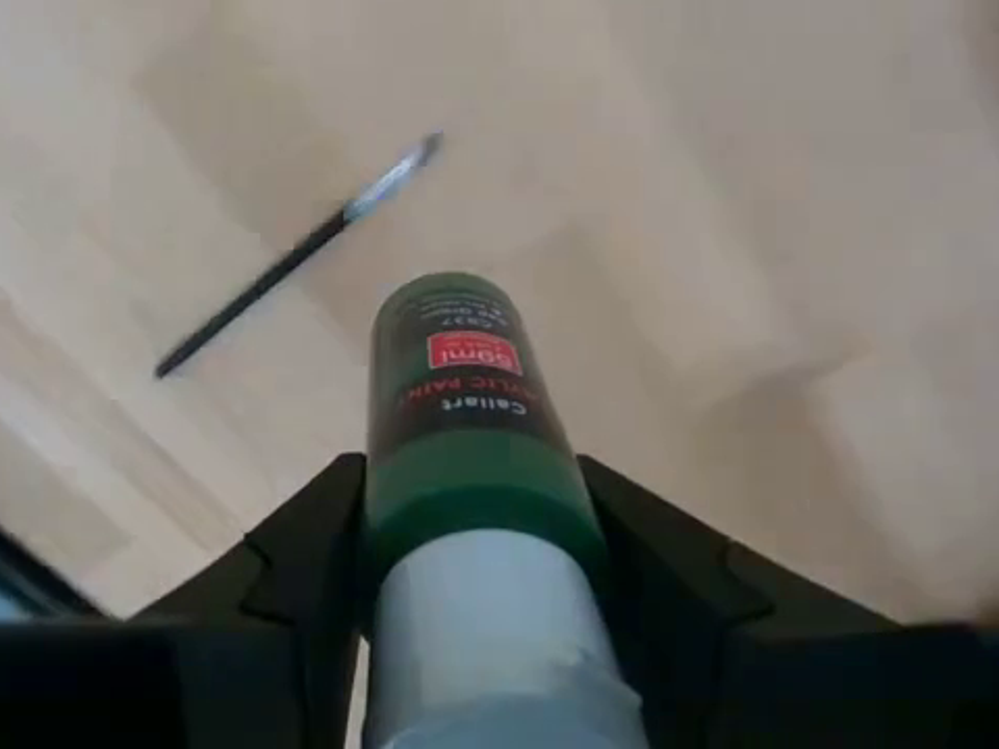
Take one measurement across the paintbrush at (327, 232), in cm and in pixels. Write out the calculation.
True size ≈ 14.2 cm
Edge pixels: (154, 371), (438, 143)
Apparent size = sqrt((438 - 154)^2 + (371 - 143)^2) = 364 px
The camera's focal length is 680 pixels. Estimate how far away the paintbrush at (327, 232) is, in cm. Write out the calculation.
Distance = focal length * true size / apparent size = 680 * 14.2 / 364 = 26.5 cm
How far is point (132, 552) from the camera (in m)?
0.316
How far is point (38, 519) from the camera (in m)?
0.308
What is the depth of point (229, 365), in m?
0.271
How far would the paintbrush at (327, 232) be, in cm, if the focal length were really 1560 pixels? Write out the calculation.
Distance = focal length * true size / apparent size = 1560 * 14.2 / 364 = 60.9 cm
